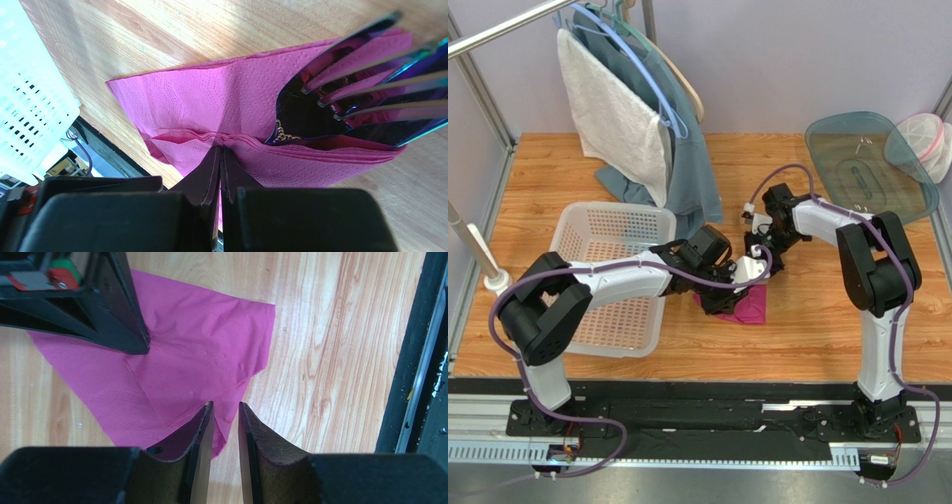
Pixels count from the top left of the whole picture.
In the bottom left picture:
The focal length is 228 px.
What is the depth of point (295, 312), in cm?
17.8
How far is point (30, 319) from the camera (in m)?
0.117
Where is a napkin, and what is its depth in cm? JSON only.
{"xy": [195, 351], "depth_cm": 17.2}
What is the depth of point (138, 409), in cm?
17.7
